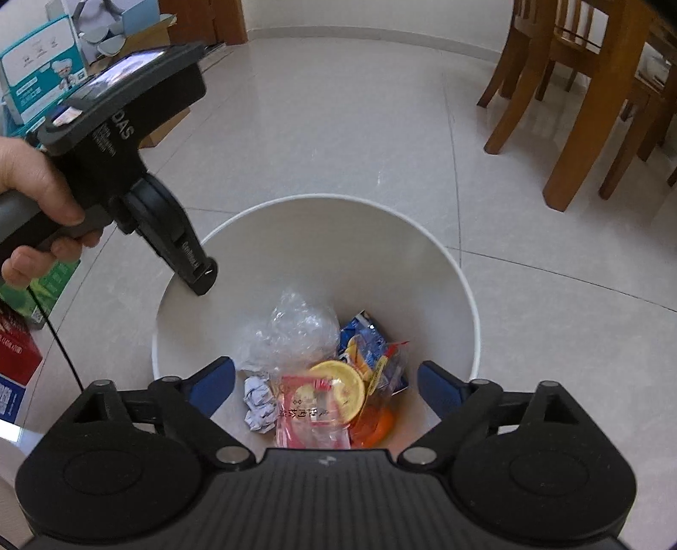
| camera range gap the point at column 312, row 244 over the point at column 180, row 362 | 3.8 in |
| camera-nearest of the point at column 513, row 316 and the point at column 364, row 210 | the point at column 364, row 210 |
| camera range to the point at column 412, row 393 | 13.2 in |
